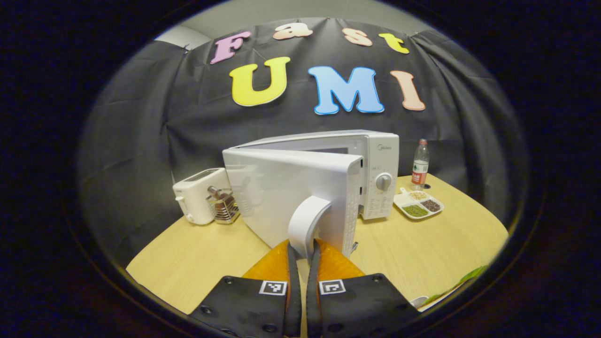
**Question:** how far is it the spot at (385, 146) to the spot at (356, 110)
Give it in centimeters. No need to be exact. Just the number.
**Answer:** 44

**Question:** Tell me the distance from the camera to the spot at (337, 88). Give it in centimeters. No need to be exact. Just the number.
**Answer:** 62

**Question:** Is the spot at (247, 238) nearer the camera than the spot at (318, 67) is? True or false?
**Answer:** True.

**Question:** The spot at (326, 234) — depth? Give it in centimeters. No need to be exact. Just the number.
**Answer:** 13

